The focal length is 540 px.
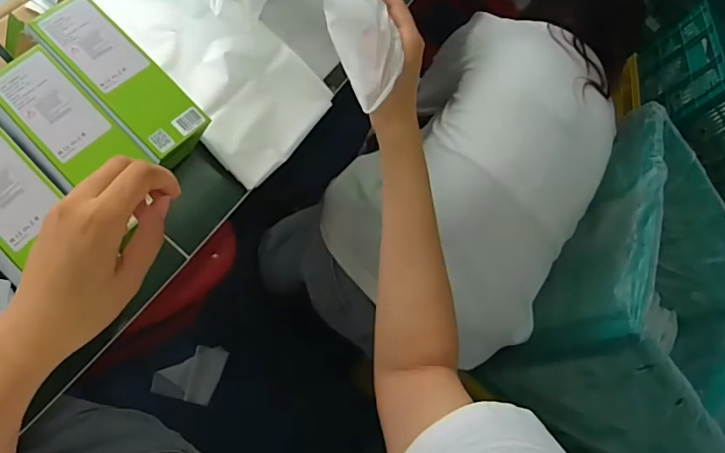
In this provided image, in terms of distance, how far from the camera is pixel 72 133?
1.173ft

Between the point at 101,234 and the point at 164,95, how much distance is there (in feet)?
0.64

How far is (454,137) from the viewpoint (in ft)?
2.23

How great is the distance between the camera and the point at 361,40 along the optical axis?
17.83 inches

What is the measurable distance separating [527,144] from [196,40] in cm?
41.9

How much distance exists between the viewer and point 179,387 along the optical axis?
1079 millimetres

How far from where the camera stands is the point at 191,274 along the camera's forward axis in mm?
786

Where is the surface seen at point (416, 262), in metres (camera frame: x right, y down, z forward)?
(0.047, 0.031, 0.460)

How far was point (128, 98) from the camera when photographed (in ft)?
1.27

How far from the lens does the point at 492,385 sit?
908mm

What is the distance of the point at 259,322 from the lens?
1.19m

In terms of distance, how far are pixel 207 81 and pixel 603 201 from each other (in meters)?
0.69

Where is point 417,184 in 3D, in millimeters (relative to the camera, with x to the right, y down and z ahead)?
(48, -35, 464)

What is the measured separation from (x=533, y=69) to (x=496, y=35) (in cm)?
10.3

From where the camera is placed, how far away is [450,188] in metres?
0.65

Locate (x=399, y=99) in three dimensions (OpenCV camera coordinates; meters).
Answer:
(0.035, -0.106, 0.453)
